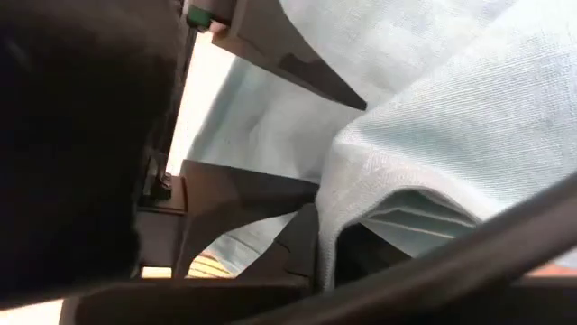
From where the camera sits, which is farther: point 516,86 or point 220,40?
point 516,86

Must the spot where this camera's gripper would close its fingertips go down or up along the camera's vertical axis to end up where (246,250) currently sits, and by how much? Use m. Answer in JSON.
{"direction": "down", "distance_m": 0.035}

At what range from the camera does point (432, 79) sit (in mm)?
133

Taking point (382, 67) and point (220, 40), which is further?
point (382, 67)

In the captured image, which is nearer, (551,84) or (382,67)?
(551,84)

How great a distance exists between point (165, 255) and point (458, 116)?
13.4 cm

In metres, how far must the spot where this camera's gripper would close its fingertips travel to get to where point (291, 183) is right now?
0.04

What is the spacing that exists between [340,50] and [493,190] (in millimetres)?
103

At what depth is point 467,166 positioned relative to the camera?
127 mm

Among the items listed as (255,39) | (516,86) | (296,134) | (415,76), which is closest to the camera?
(255,39)

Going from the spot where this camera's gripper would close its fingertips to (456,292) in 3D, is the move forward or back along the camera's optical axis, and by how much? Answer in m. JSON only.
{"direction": "back", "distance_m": 0.075}

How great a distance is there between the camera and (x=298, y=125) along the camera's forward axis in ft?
0.56

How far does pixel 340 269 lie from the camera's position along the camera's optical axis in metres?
0.08

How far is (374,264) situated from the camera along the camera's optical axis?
63 mm

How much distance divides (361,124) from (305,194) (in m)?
0.04

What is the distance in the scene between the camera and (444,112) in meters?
0.13

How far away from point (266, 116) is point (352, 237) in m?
0.12

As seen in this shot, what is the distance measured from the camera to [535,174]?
0.402 ft

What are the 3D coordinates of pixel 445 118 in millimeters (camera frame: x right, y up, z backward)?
(69, 20, -128)

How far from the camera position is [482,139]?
126 millimetres

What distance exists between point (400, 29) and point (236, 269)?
6.54 inches

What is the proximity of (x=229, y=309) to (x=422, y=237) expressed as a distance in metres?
0.12

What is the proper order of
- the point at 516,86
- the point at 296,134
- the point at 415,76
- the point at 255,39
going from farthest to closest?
the point at 296,134
the point at 415,76
the point at 516,86
the point at 255,39

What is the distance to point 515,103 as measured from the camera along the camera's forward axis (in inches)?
4.82

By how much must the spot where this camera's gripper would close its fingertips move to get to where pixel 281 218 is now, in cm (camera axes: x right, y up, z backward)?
(-1.5, -1.2, -6.0)

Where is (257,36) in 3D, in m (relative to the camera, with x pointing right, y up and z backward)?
(-0.011, 0.044, -0.101)

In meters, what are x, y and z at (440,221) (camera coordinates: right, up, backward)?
(0.069, -0.026, -0.132)
